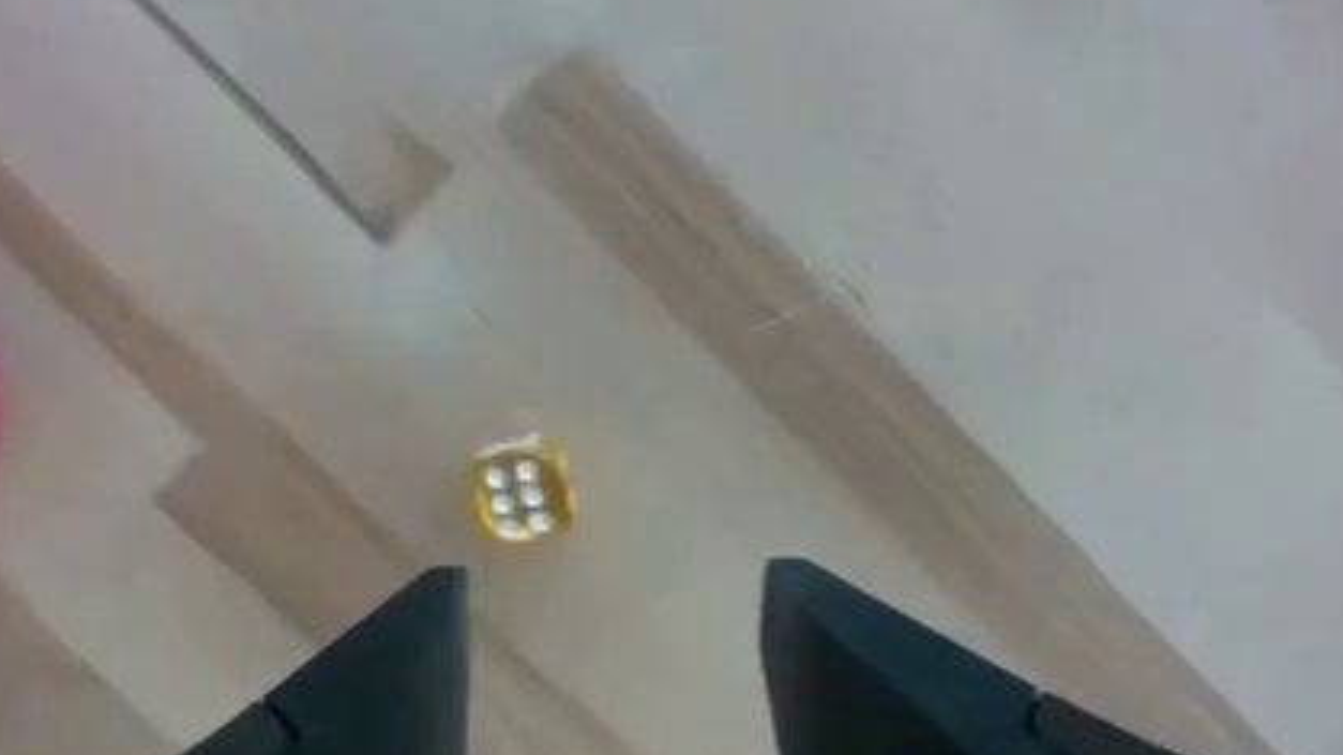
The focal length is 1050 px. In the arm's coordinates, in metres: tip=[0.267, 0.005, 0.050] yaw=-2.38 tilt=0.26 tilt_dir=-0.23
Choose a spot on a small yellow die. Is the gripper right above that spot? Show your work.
Small yellow die: at (525, 502)
Spot straight below the gripper: (656, 512)
Gap right in the picture ≈ -0.020 m
Gap up in the picture ≈ 0.002 m
Picture right, in the arm's axes = (cos(yaw), sin(yaw)) = (cos(-2.38), sin(-2.38)) = (-0.724, -0.690)
Picture up, in the arm's axes = (-sin(yaw), cos(yaw)) = (0.690, -0.724)
Move = gap right · picture right + gap up · picture up = -0.020 · (-0.724, -0.690) + 0.002 · (0.690, -0.724) = (0.016, 0.012) m
New position = tip + move = (0.267, 0.005) + (0.016, 0.012) = (0.283, 0.017) m
Distance to move = √(0.016² + 0.012²) = 0.02000 m
Lined up (within 0.02 m)? 0.02000 ≥ 0.02, so no
